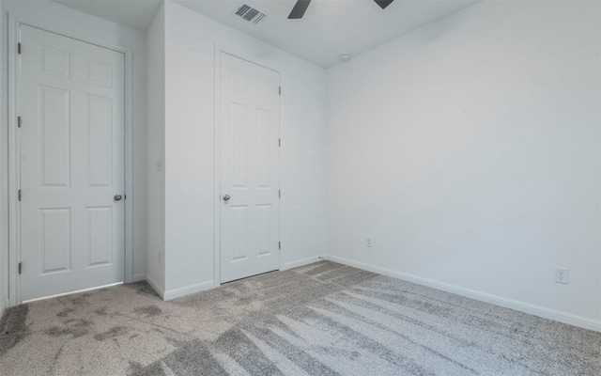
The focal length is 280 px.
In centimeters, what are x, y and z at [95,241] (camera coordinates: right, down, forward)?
(-207, 53, 281)

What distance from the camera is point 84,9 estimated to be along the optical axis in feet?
8.77

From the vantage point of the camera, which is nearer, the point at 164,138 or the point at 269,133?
the point at 164,138

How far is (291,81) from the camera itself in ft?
11.9

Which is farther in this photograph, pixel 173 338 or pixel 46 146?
pixel 46 146

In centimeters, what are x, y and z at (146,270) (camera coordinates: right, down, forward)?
(-168, 90, 306)

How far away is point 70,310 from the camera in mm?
2297

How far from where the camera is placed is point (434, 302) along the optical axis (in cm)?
253

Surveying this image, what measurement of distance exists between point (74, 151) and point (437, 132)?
360 centimetres

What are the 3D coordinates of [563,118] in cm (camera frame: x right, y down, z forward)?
(204, -54, 216)

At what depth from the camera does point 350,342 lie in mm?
1859

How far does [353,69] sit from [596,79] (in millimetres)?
2325

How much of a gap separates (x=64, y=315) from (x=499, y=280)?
364cm

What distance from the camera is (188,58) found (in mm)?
2717

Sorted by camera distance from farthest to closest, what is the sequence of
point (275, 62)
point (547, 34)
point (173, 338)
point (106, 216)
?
point (275, 62) > point (106, 216) > point (547, 34) > point (173, 338)

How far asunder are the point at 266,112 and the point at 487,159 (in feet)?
7.78

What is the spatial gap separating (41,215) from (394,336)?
10.4 feet

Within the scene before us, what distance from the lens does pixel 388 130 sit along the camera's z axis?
130 inches

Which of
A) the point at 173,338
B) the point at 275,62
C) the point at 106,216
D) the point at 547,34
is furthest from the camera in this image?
the point at 275,62

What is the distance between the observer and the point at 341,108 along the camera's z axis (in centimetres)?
383

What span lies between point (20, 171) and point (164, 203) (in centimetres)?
125

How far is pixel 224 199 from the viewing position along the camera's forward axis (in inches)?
118

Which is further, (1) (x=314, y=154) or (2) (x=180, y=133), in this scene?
(1) (x=314, y=154)
